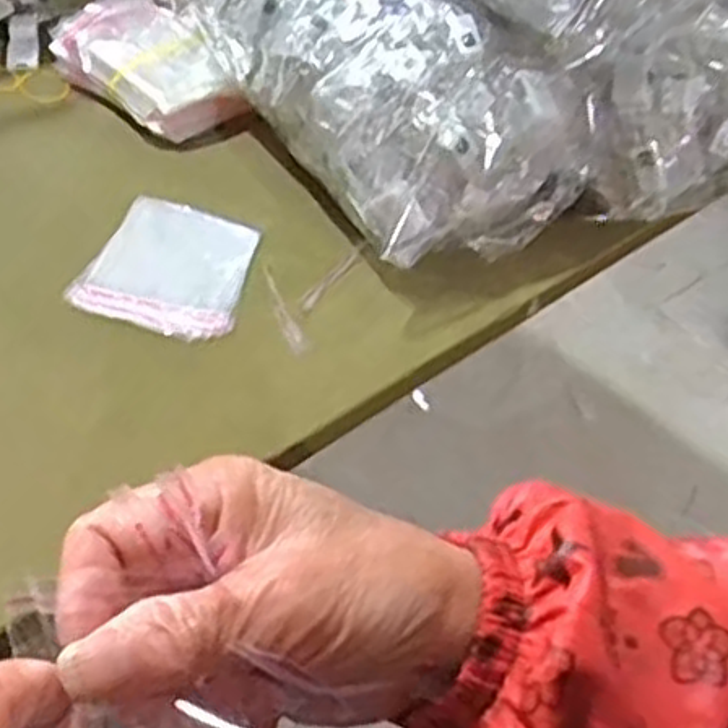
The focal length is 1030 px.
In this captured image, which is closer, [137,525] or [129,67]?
[137,525]

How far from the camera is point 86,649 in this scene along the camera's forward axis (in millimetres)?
236

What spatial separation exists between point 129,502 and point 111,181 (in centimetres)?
33.6

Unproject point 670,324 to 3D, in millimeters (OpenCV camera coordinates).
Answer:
(414, -57, 1447)

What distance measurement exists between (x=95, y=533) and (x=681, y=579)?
156 mm

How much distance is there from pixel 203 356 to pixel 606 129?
0.259 metres

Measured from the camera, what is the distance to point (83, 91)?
607 millimetres

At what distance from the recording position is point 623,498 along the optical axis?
121.9cm

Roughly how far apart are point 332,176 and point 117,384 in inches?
6.69

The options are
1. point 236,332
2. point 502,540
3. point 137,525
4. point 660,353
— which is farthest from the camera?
point 660,353

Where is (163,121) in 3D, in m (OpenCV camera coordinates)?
(-0.117, -0.141, 0.580)

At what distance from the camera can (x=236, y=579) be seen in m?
0.253

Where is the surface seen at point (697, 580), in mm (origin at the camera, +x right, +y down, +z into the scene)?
(88, 57, 288)

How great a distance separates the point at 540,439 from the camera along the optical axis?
122.9cm

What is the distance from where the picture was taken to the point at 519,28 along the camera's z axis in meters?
0.535

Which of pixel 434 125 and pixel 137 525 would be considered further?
pixel 434 125

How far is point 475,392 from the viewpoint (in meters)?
1.250

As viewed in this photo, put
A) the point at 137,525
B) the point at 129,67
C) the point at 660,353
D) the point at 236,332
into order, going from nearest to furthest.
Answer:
the point at 137,525 → the point at 236,332 → the point at 129,67 → the point at 660,353

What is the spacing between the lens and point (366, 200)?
51.4cm

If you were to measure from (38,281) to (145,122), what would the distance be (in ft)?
0.471

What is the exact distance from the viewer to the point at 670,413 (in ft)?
4.334

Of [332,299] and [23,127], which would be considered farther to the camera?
[23,127]

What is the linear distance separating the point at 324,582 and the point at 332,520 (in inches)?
0.73
